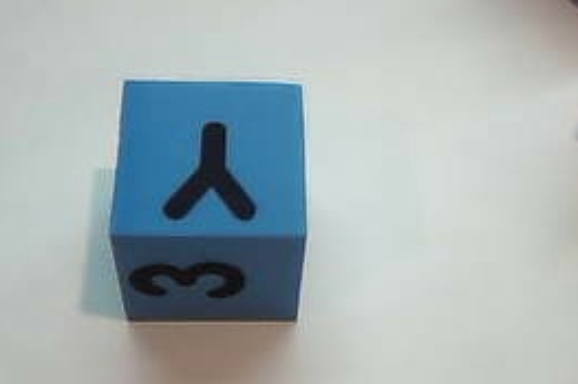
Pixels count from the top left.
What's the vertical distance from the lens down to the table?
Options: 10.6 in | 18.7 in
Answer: 10.6 in
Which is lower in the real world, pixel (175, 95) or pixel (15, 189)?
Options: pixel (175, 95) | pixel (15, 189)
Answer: pixel (15, 189)
